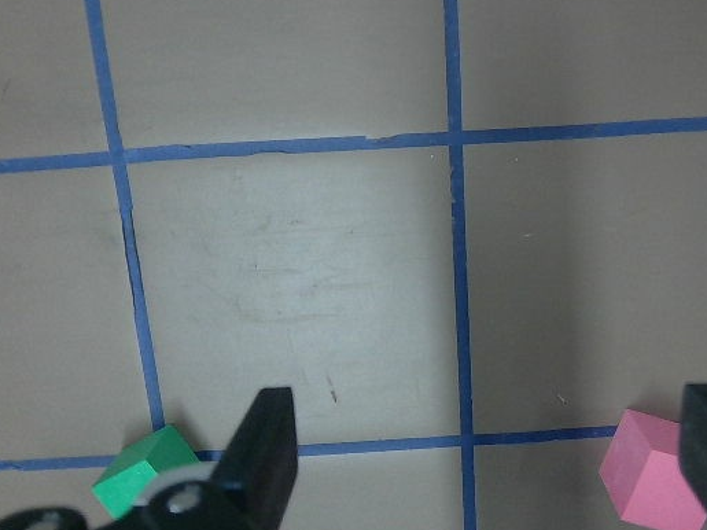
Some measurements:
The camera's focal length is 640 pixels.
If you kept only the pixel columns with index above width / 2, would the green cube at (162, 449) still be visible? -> No.
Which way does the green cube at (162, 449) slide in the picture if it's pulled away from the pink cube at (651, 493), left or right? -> Left.
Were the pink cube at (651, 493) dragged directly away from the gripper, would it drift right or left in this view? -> Right.
